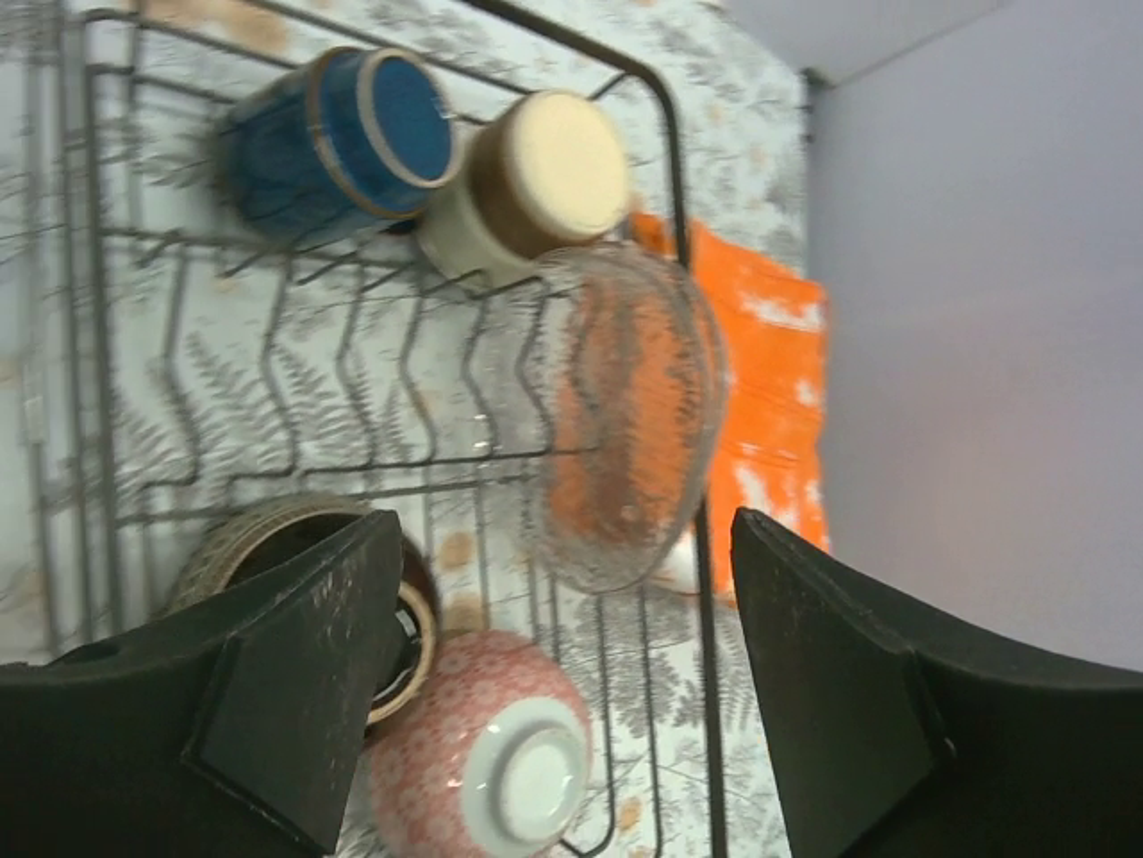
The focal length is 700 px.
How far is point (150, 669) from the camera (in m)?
0.067
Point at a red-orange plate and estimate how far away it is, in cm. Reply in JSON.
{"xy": [479, 724], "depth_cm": 30.5}
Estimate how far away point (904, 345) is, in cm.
59.5
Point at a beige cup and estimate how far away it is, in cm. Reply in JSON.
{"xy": [536, 179], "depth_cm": 28.7}
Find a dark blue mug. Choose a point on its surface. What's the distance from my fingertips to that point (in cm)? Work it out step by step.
Where the fingertips would meet: pixel (565, 527), depth ≈ 14.9 cm
Dark blue mug: pixel (340, 143), depth ≈ 24.2 cm
Ahead = object depth − fingertip depth = 24.2 − 14.9 = 9.3 cm
Right of the fingertips ≈ -7.9 cm
Down from the fingertips ≈ -12.1 cm
Straight-line distance = √(ahead² + right² + down²) = √(9.3² + (-7.9)² + (-12.1)²) = 17.2 cm
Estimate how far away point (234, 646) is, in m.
0.079
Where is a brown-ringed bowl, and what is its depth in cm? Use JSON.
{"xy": [295, 537], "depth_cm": 26.4}
